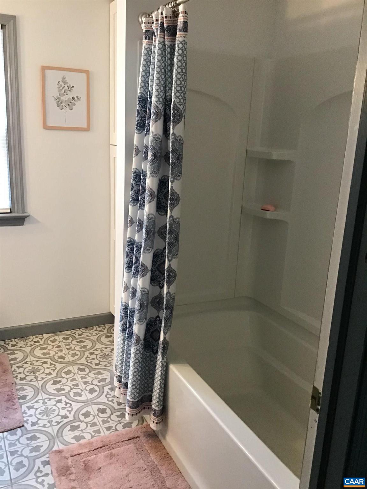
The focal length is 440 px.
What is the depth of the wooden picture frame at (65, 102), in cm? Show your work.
Edges: (64, 67), (64, 130)
Real span ≈ 40.4 cm
Apparent span = 130 - 67 = 63 px
Distance from the camera = focal length × real span / apparent span = 440 × 40.4 / 63 = 282.2 cm
